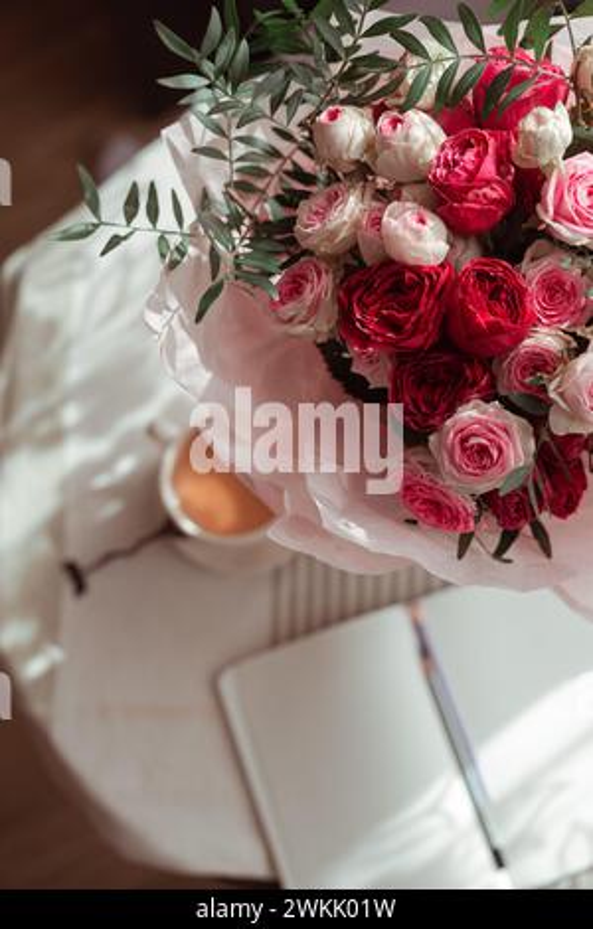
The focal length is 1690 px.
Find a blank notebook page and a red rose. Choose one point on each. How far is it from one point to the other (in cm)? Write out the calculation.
Blank notebook page: at (354, 761), depth ≈ 111.9 cm
Red rose: at (394, 307), depth ≈ 80.2 cm
Offset across the image ≈ 27.2 cm
Depth offset = 111.9 − 80.2 = 31.7 cm
Distance = √(offset across the image² + depth offset²) = √(27.2² + 31.7²) = 41.8 cm
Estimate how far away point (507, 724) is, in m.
1.122
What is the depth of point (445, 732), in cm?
112.5
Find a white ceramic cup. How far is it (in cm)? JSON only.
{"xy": [210, 542], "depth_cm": 115.0}
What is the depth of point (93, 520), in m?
1.200
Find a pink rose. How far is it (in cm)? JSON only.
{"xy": [473, 180], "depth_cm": 79.3}
